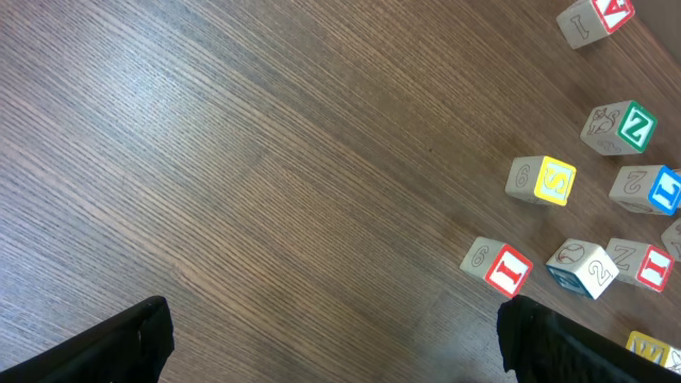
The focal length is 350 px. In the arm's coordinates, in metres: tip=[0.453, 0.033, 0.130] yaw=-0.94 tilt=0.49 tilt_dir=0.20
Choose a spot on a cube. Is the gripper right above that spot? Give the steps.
Cube: at (582, 269)
Where the gripper would land: (293, 239)
Offset right in the picture ≈ 0.209 m
Offset up in the picture ≈ -0.023 m
Picture right, in the arm's axes = (cos(yaw), sin(yaw)) = (cos(-0.94), sin(-0.94)) = (0.590, -0.808)
Picture up, in the arm's axes = (-sin(yaw), cos(yaw)) = (0.808, 0.590)
Move = offset right · picture right + offset up · picture up = 0.209 · (0.590, -0.808) + (-0.023) · (0.808, 0.590) = (0.105, -0.182) m
Target = tip + move = (0.453, 0.033) + (0.105, -0.182) = (0.558, -0.149) m
Distance to move = √(0.105² + (-0.182)²) = 0.210 m
Lined up (within 0.02 m)? 0.210 ≥ 0.02, so no
